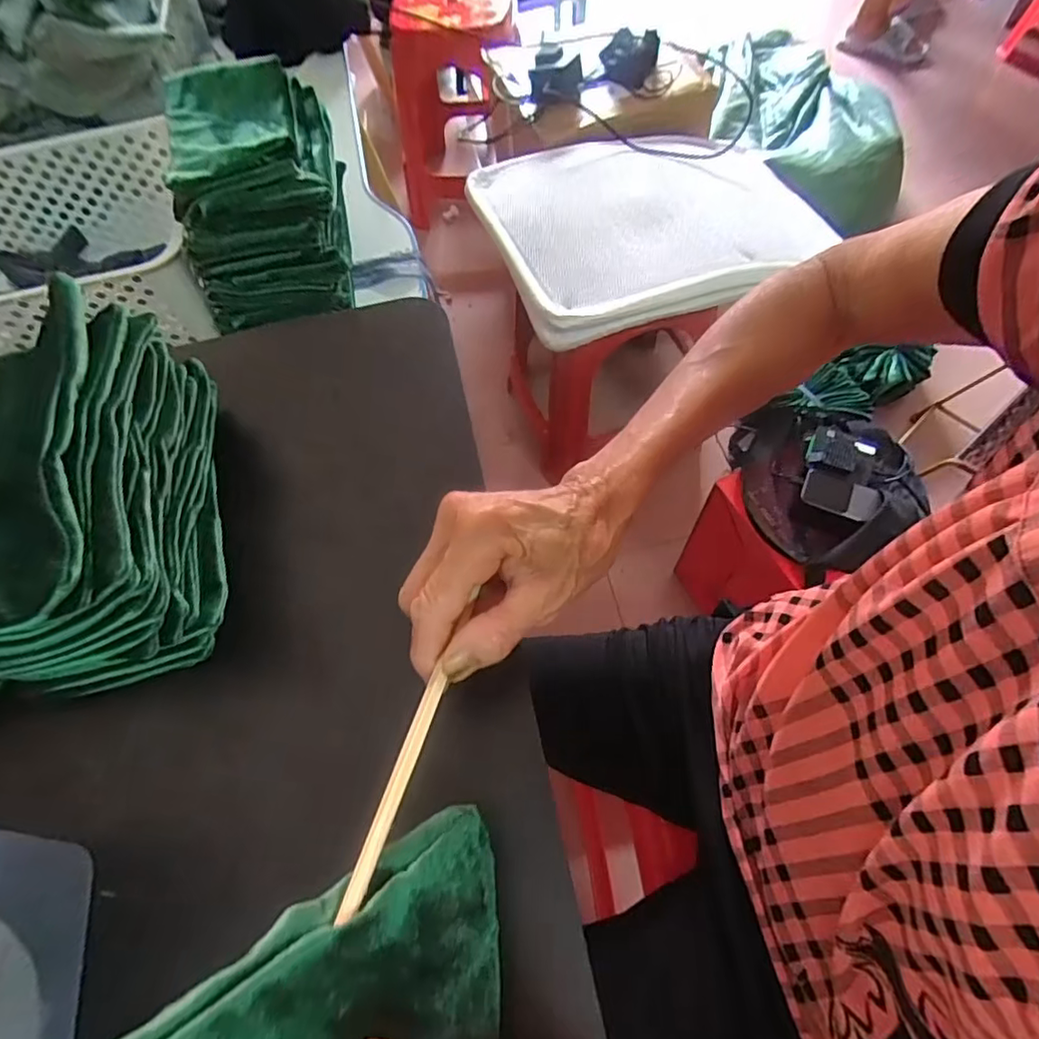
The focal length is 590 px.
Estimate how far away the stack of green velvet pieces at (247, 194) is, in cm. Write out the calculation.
Endpoints: (257, 58), (257, 327)
Actual size ≈ 23.1 cm
Apparent size = 327 − 58 = 269 px
Depth = focal length × actual size ÷ apparent size = 590 × 23.1 ÷ 269 = 50.7 cm
